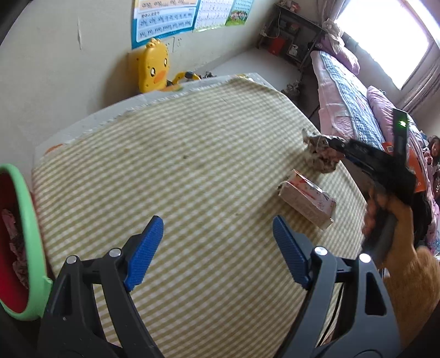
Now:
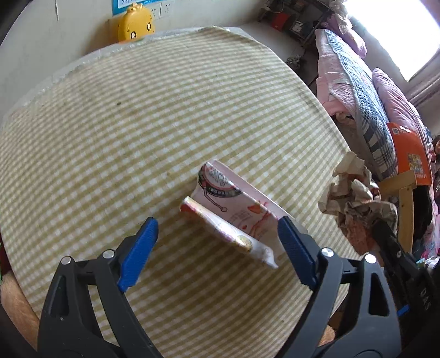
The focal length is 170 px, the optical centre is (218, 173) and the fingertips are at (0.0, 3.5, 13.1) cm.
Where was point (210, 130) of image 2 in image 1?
[259, 179]
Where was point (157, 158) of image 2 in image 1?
[227, 203]
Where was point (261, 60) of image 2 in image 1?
[281, 109]
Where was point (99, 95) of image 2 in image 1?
[162, 147]
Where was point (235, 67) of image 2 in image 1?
[264, 120]
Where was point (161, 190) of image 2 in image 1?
[234, 226]
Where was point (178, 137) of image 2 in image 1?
[238, 186]
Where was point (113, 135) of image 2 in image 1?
[189, 185]
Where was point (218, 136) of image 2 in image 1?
[264, 183]
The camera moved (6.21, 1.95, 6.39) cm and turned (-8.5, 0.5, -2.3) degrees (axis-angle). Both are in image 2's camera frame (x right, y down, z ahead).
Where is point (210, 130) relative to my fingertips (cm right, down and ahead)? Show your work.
Same point in image 1: (259, 179)
Lens distortion: small
Without the rotation = (259, 179) rotated by (8.5, -0.5, 2.3) degrees = (258, 155)
Disparity in x = 258 - 210 = 48 px
Pixels from centre = 258 - 218 = 40 px
Depth = (focal length × move right - pixels from centre × move ahead) / disparity = (170 × 6.21 - 40 × 6.39) / 48 = (1055.7 - 255.6) / 48 = 800.1 / 48 = 16.7 cm
Right of the camera = (x - centre x) × depth / focal length = (210 - 218) × 16.7 / 170 = -0.8 cm
Down from the camera = (y - centre y) × depth / focal length = (130 - 173) × 16.7 / 170 = -4.2 cm
Offset = (right, down, depth) - fingertips = (-0.8, -4.2, 16.7) - (0.0, 3.5, 13.1) = (-0.8, -7.7, 3.6) cm
Between the fingers? no
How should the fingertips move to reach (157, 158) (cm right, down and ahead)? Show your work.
Same point in image 1: (227, 203)
Lens distortion: small
Without the rotation = (227, 203) rotated by (8.5, -0.5, 2.3) degrees = (225, 178)
Disparity in x = 225 - 157 = 68 px
Pixels from centre = 225 - 218 = 7 px
Depth = (focal length × move right - pixels from centre × move ahead) / disparity = (170 × 6.21 - 7 × 6.39) / 68 = (1055.7 - 44.73) / 68 = 1010.97 / 68 = 14.9 cm
Right of the camera ≈ -5.7 cm
Down from the camera ≈ -1.4 cm
Offset = (right, down, depth) - fingertips = (-5.7, -1.4, 14.9) - (0.0, 3.5, 13.1) = (-5.7, -4.9, 1.8) cm
Between the fingers? no
